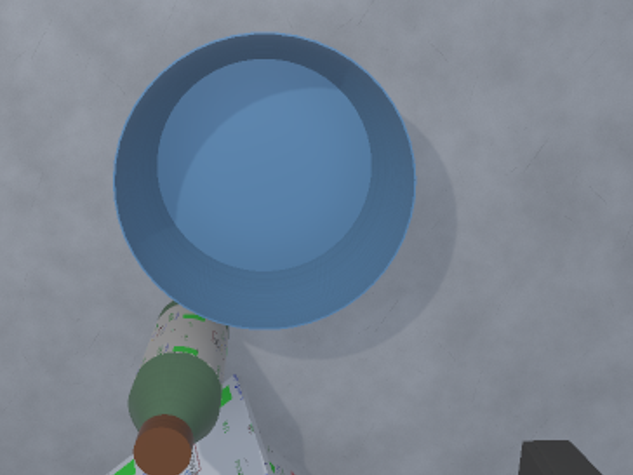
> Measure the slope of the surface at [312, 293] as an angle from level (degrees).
around 78°
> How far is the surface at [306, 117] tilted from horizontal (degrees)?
around 0°
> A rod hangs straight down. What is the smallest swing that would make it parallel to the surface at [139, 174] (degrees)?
around 14°
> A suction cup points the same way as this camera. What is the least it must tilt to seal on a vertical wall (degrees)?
around 74°
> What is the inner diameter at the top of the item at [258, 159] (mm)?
around 177 millimeters
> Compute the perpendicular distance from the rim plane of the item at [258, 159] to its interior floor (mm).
around 69 millimeters
